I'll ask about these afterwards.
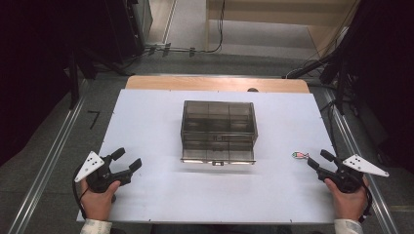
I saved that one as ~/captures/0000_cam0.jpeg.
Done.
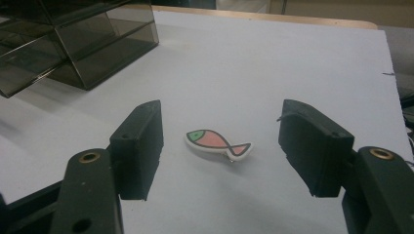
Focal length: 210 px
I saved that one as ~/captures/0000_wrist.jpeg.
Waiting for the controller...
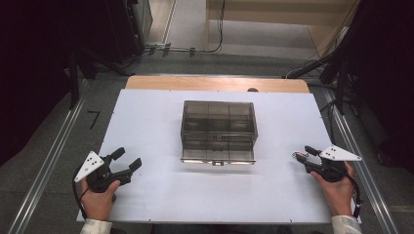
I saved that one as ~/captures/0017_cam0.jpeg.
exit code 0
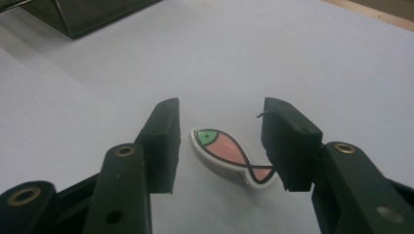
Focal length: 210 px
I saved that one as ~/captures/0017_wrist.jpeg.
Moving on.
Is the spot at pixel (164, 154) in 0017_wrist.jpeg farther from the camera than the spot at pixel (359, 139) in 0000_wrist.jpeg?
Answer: No
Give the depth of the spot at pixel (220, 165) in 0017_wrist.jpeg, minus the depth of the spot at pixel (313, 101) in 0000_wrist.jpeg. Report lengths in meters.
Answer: -0.081m
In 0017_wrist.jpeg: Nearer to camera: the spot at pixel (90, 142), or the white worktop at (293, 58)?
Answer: The spot at pixel (90, 142)
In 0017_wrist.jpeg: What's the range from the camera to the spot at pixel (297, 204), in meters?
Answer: 0.119m
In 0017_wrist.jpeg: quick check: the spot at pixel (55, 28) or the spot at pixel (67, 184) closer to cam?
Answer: The spot at pixel (67, 184)
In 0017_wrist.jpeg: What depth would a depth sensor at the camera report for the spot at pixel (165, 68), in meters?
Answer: 0.175m
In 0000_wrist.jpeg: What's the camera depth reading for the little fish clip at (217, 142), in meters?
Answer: 0.159m
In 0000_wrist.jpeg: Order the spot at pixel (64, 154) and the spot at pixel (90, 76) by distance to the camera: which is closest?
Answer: The spot at pixel (64, 154)
